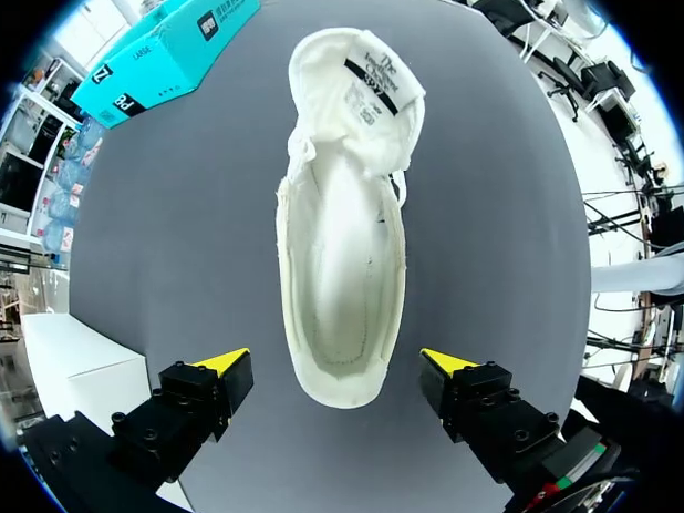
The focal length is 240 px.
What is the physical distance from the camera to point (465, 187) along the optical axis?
23.3 centimetres

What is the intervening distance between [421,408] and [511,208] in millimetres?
257

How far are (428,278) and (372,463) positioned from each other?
22.6 cm

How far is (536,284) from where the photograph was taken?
8.60 inches

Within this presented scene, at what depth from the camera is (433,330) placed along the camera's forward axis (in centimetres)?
21.3

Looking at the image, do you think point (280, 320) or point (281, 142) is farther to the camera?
point (281, 142)

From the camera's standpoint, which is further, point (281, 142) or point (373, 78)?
point (281, 142)

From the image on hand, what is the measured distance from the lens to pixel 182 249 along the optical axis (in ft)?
0.730

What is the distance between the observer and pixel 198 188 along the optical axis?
0.232 m

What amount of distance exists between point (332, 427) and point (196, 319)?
0.187 metres

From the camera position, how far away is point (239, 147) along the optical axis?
23.8 centimetres

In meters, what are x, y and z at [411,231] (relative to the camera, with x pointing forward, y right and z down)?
(0.225, 0.069, -0.026)

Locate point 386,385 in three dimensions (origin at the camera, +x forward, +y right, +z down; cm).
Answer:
(20.6, 4.6, 12.8)

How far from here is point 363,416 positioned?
0.201m

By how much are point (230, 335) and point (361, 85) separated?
23.6 cm

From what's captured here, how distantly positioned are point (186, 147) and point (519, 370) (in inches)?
20.63

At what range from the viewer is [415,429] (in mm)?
198

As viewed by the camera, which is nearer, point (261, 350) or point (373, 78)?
point (373, 78)

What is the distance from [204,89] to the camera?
25.7cm

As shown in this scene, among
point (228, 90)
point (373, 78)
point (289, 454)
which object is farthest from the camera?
point (228, 90)

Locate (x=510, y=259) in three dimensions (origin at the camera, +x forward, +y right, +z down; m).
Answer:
(0.222, 0.198, 0.002)

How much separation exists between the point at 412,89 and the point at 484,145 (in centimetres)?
24.6

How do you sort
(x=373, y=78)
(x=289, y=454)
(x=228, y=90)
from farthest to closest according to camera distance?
1. (x=228, y=90)
2. (x=289, y=454)
3. (x=373, y=78)
